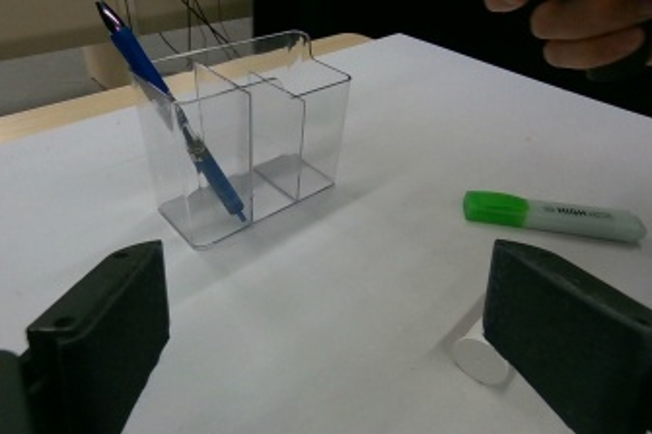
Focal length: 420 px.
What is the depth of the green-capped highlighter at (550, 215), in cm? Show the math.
Physical size ≈ 12.2 cm
Edge pixels: (463, 203), (644, 229)
Apparent size = √((644 − 463)² + (229 − 203)²) = 183 px
Depth = focal length × physical size ÷ apparent size = 420 × 12.2 ÷ 183 = 28.0 cm
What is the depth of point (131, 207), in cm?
30.2
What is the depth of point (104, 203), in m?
0.302
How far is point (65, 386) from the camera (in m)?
0.063
